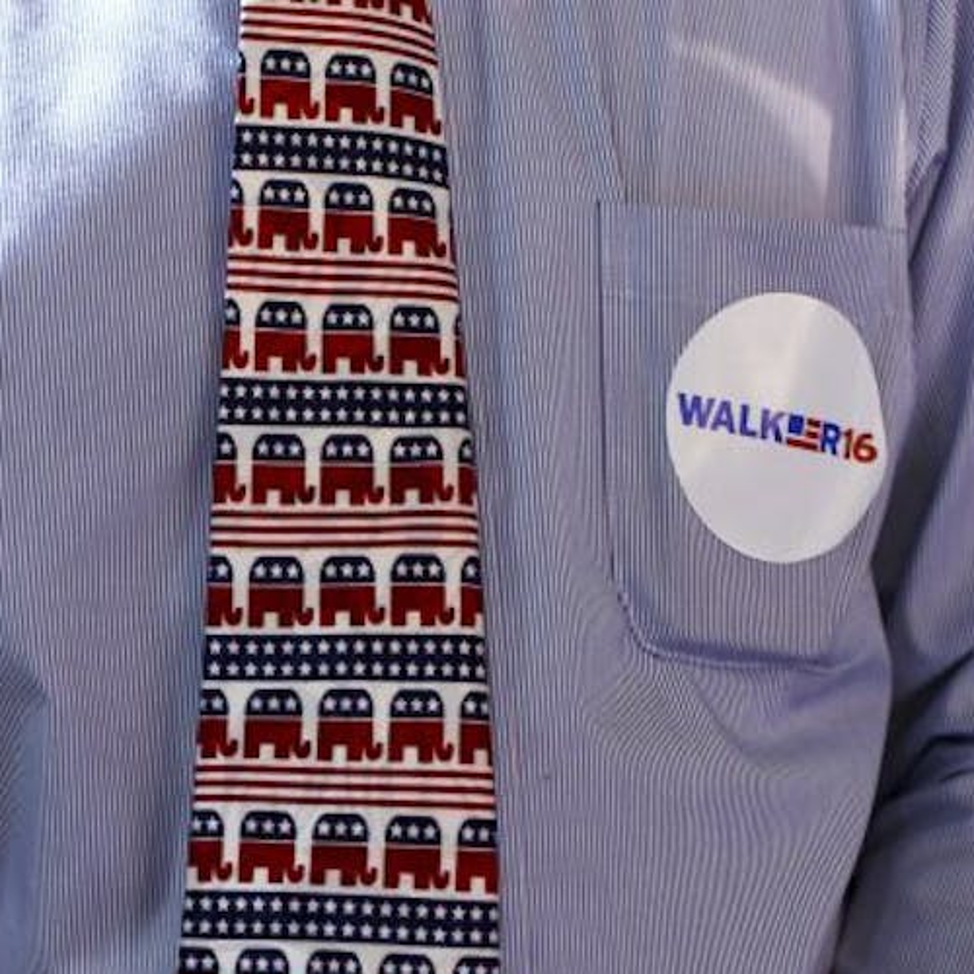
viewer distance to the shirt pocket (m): 1.36
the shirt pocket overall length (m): 0.13
